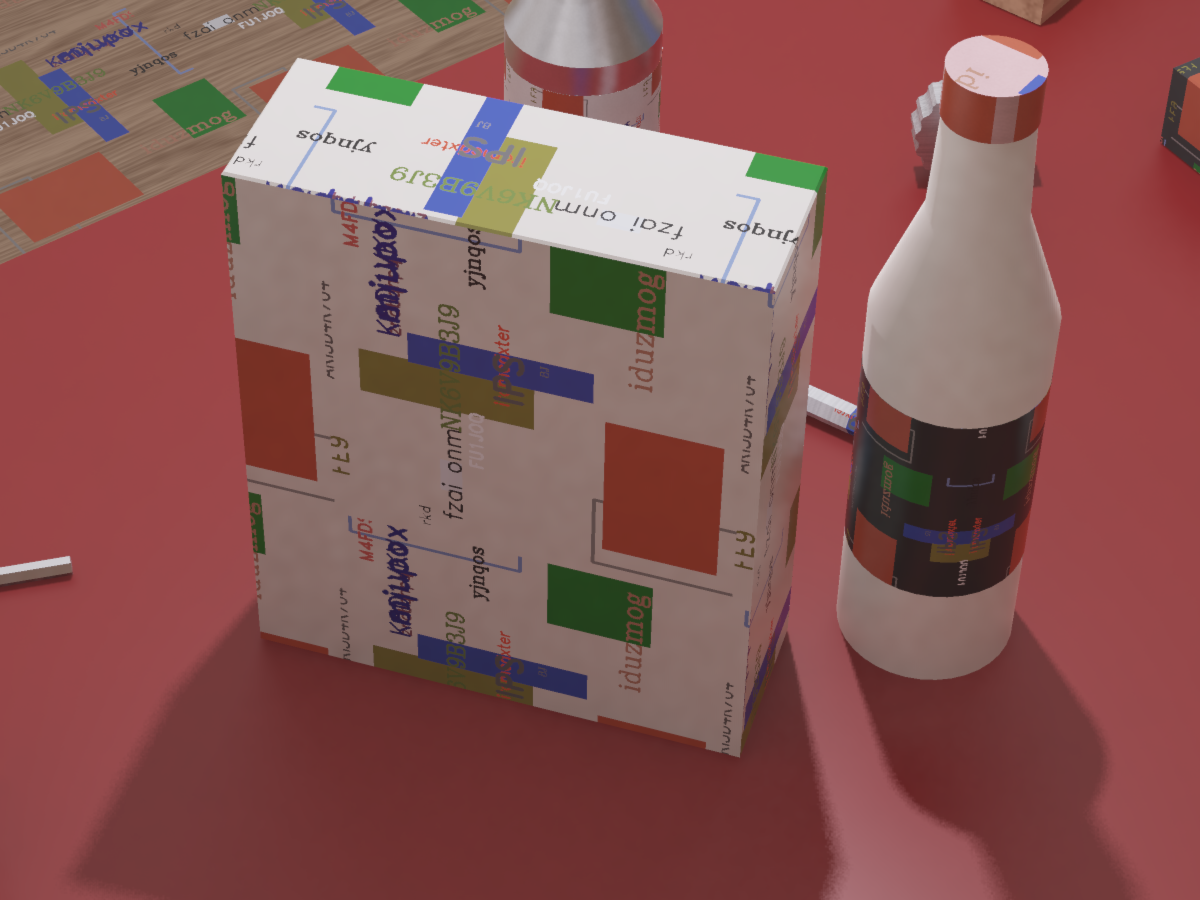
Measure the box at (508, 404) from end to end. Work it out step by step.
True size: about 18.1 cm
Edges: (236, 349), (801, 465)
Size in pixels = sqrt((801 - 236)^2 + (465 - 349)^2) = 577 px
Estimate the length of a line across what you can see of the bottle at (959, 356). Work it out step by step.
True size: about 5.8 cm
Edges: (864, 343), (1052, 370)
Size in pixels = sqrt((1052 - 864)^2 + (370 - 343)^2) = 190 px
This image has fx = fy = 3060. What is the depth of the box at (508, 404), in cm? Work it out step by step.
Distance = focal length * true size / size in pixels = 3060 * 18.1 / 577 = 96.0 cm
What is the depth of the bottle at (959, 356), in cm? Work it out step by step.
Distance = focal length * true size / size in pixels = 3060 * 5.8 / 190 = 93.4 cm
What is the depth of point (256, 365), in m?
0.943
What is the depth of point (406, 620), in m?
1.001
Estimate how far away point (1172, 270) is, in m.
1.180
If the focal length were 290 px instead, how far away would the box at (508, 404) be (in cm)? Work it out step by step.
Distance = focal length * true size / size in pixels = 290 * 18.1 / 577 = 9.1 cm
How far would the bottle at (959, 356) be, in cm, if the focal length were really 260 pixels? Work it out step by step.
Distance = focal length * true size / size in pixels = 260 * 5.8 / 190 = 7.9 cm
